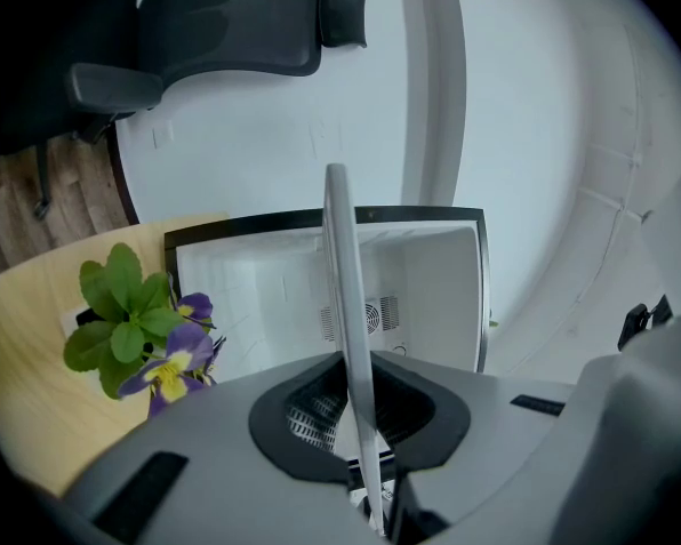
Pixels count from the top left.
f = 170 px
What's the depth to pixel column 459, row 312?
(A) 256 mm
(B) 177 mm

(A) 256 mm

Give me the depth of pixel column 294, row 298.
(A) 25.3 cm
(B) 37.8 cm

(B) 37.8 cm

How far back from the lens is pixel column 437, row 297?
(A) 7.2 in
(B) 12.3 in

(B) 12.3 in

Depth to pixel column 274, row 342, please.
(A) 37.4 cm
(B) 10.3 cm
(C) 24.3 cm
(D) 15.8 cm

(A) 37.4 cm

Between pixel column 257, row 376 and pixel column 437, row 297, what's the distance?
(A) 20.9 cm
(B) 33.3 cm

(B) 33.3 cm

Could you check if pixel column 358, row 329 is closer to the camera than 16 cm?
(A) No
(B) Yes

(B) Yes

